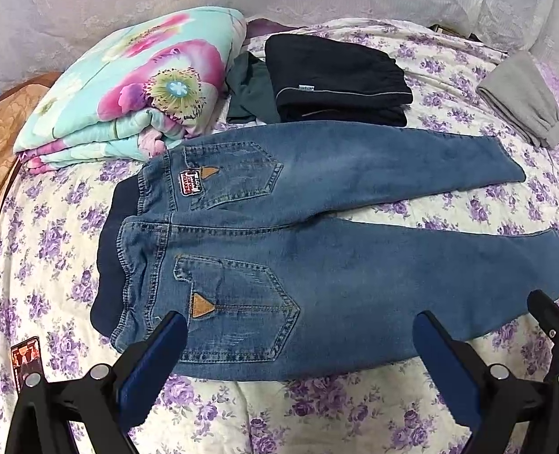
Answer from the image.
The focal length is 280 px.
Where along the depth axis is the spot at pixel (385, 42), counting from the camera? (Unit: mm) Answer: 484 mm
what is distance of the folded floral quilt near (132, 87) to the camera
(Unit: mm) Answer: 310 mm
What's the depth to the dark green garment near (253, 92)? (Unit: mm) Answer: 417 mm
